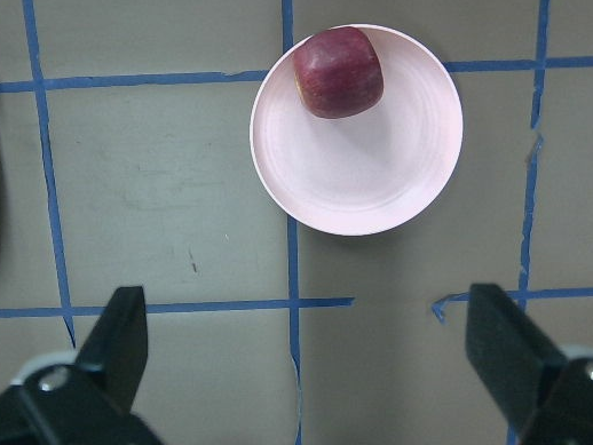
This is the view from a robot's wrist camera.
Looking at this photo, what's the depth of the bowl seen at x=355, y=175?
The bowl seen at x=355, y=175 sits about 528 millimetres away.
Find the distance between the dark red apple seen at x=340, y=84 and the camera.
Approximately 435 millimetres.
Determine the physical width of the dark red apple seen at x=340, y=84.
My estimate is 68 millimetres.
